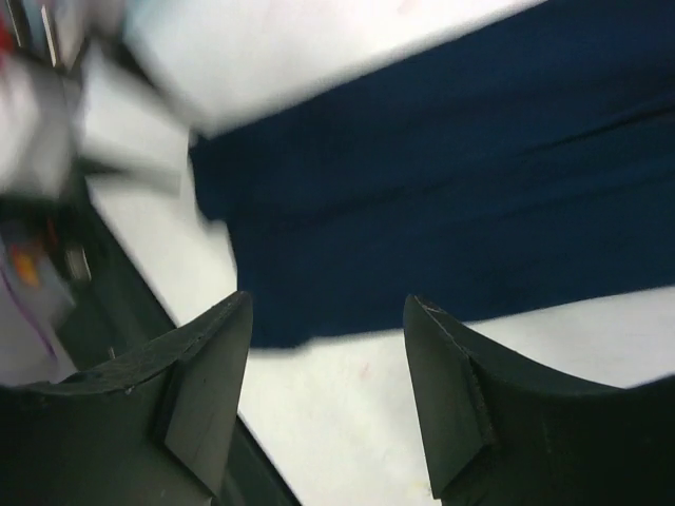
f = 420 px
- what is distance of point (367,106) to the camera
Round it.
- ~33 cm.
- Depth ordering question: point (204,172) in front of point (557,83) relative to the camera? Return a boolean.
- False
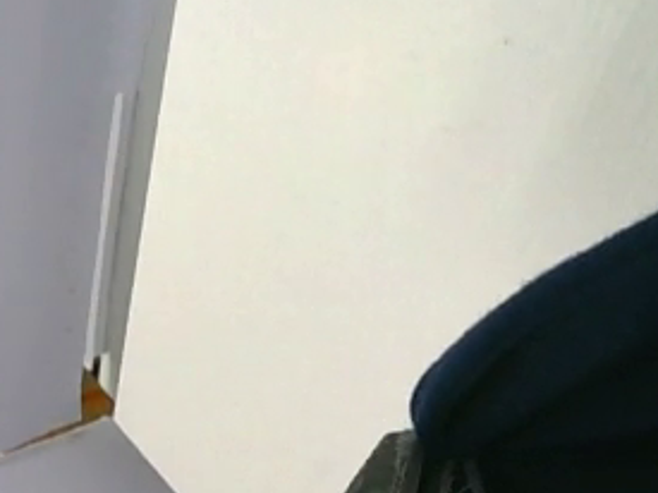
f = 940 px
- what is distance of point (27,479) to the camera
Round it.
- ~54 cm.
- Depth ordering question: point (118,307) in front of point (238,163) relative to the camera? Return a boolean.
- False
